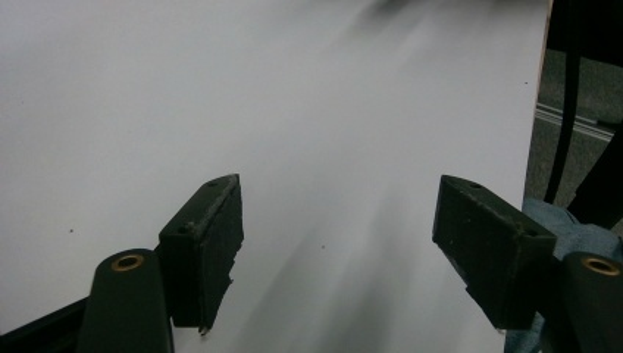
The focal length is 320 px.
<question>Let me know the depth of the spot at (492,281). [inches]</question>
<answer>About 2.9 inches.</answer>
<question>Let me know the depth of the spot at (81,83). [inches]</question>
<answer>About 7.7 inches.</answer>
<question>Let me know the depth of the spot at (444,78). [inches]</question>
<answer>About 8.2 inches.</answer>
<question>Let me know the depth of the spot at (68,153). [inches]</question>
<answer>About 6.4 inches.</answer>
